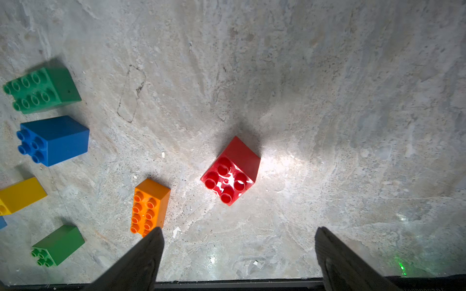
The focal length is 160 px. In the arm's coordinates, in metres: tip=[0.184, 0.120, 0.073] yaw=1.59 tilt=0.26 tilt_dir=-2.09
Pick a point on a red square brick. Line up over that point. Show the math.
Red square brick: pixel (231, 174)
Where the gripper would land: (254, 174)
Gap right in the picture ≈ -0.014 m
Gap up in the picture ≈ 0.016 m
Picture right, in the arm's axes = (cos(yaw), sin(yaw)) = (cos(1.59), sin(1.59)) = (-0.019, 1.000)
Picture up, in the arm's axes = (-sin(yaw), cos(yaw)) = (-1.000, -0.019)
Move = gap right × picture right + gap up × picture up = -0.014 × (-0.019, 1.000) + 0.016 × (-1.000, -0.019) = (-0.016, -0.014) m
Target = tip + move = (0.184, 0.120) + (-0.016, -0.014) = (0.168, 0.106) m
Distance to move = √((-0.016)² + (-0.014)²) = 0.021 m
Lined up before moving (within 0.02 m)? 0.021 ≥ 0.02, so no
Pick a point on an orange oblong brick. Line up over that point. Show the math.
Orange oblong brick: pixel (148, 206)
Where the gripper would land: (254, 174)
Gap right in the picture ≈ -0.114 m
Gap up in the picture ≈ -0.042 m
Picture right, in the arm's axes = (cos(yaw), sin(yaw)) = (cos(1.59), sin(1.59)) = (-0.019, 1.000)
Picture up, in the arm's axes = (-sin(yaw), cos(yaw)) = (-1.000, -0.019)
Move = gap right × picture right + gap up × picture up = -0.114 × (-0.019, 1.000) + (-0.042) × (-1.000, -0.019) = (0.044, -0.113) m
Target = tip + move = (0.184, 0.120) + (0.044, -0.113) = (0.228, 0.007) m
Distance to move = √(0.044² + (-0.113)²) = 0.121 m
Lined up before moving (within 0.02 m)? 0.121 ≥ 0.02, so no
